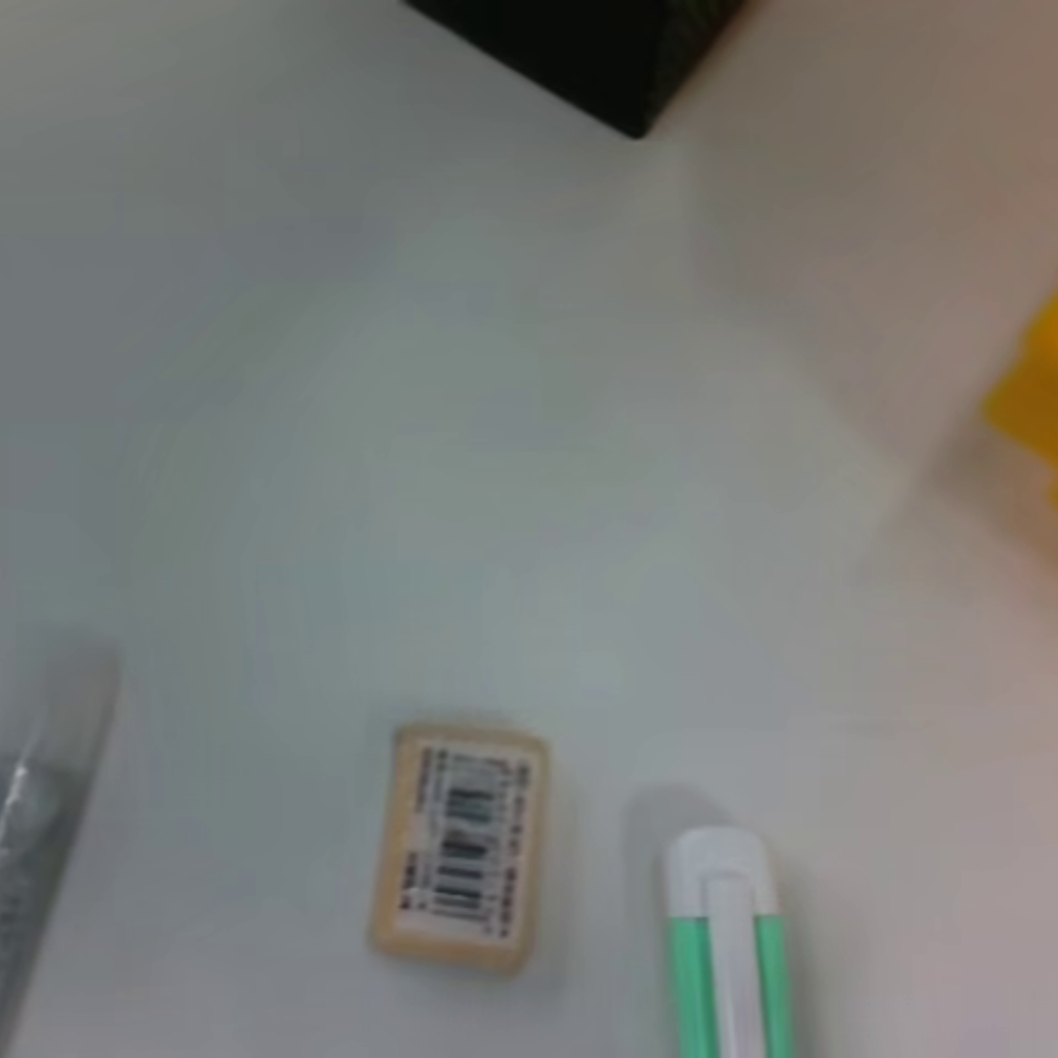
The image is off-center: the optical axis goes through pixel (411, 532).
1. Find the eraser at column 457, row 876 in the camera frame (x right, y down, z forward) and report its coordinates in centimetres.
(0.6, 4.9, 19.0)
